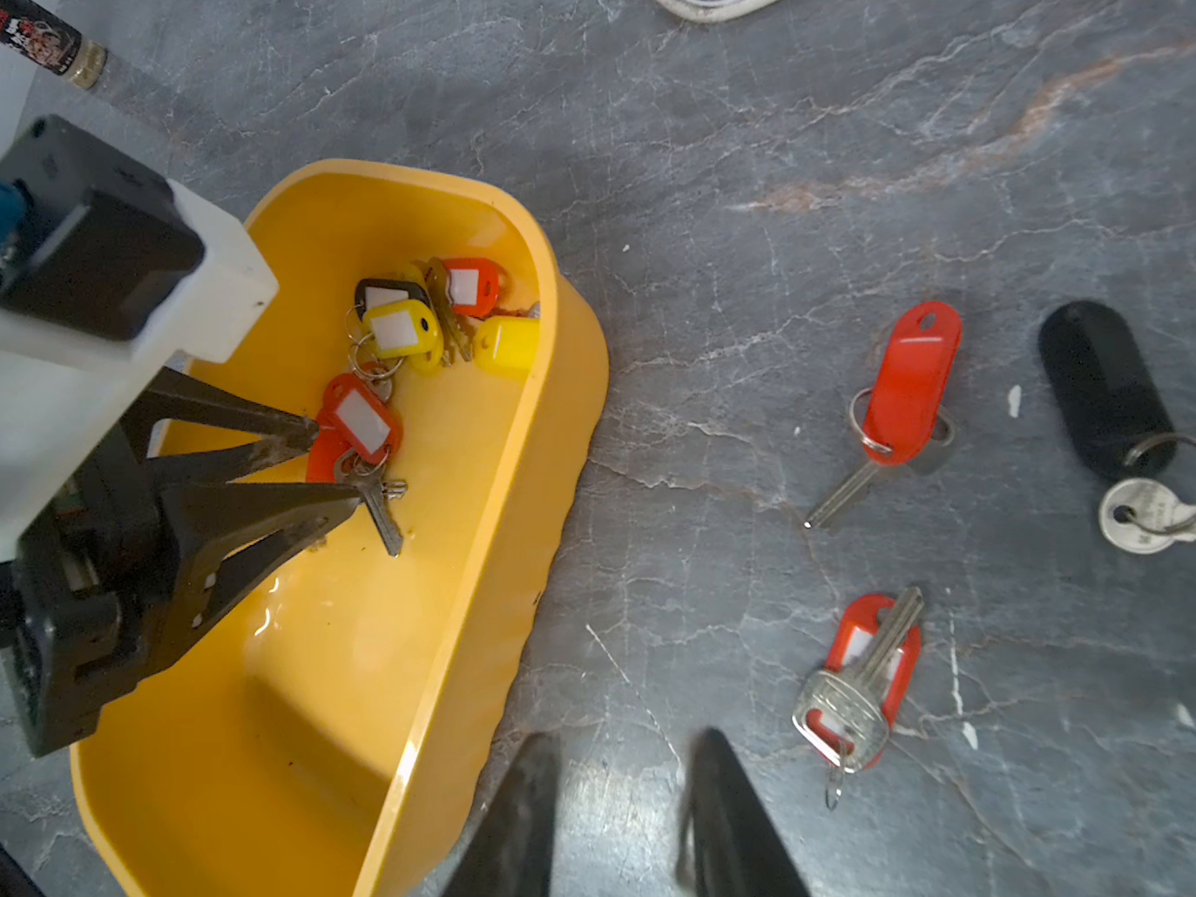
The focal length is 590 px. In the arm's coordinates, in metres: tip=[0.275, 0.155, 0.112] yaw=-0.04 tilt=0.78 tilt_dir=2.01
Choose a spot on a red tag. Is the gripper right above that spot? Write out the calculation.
Red tag: pixel (908, 385)
Going straight down, the gripper lands at: (761, 647)
Offset right in the picture ≈ 0.049 m
Offset up in the picture ≈ 0.073 m
Picture right, in the arm's axes = (cos(yaw), sin(yaw)) = (cos(-0.04), sin(-0.04)) = (0.999, -0.040)
Picture up, in the arm's axes = (-sin(yaw), cos(yaw)) = (0.040, 0.999)
Move = offset right * picture right + offset up * picture up = 0.049 * (0.999, -0.040) + 0.073 * (0.040, 0.999) = (0.052, 0.071) m
New position = tip + move = (0.275, 0.155) + (0.052, 0.071) = (0.327, 0.226) m
Length of the move = sqrt(0.052^2 + 0.071^2) = 0.088 m
Lined up (within 0.02 m)? 0.088 >= 0.02, so no
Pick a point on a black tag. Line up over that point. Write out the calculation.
Black tag: pixel (1103, 389)
Going straight down, the gripper lands at: (761, 647)
Offset right in the picture ≈ 0.097 m
Offset up in the picture ≈ 0.069 m
Picture right, in the arm's axes = (cos(yaw), sin(yaw)) = (cos(-0.04), sin(-0.04)) = (0.999, -0.040)
Picture up, in the arm's axes = (-sin(yaw), cos(yaw)) = (0.040, 0.999)
Move = offset right * picture right + offset up * picture up = 0.097 * (0.999, -0.040) + 0.069 * (0.040, 0.999) = (0.100, 0.065) m
New position = tip + move = (0.275, 0.155) + (0.100, 0.065) = (0.375, 0.220) m
Length of the move = sqrt(0.100^2 + 0.065^2) = 0.119 m
Already lined up (within 0.02 m)? 0.119 >= 0.02, so no
